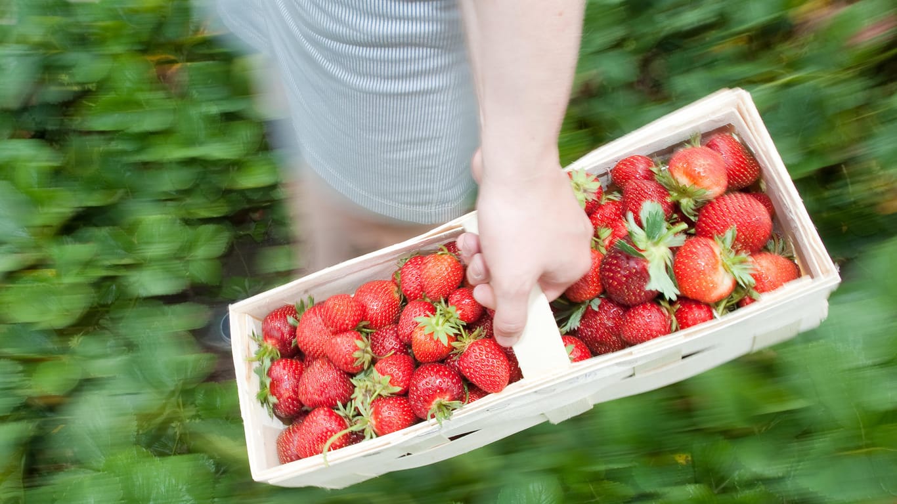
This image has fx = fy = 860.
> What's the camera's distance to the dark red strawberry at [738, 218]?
50.9 cm
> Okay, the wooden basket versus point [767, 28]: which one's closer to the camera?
The wooden basket
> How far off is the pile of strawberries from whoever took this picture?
51.5 cm
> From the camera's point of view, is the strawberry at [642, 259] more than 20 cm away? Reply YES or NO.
YES
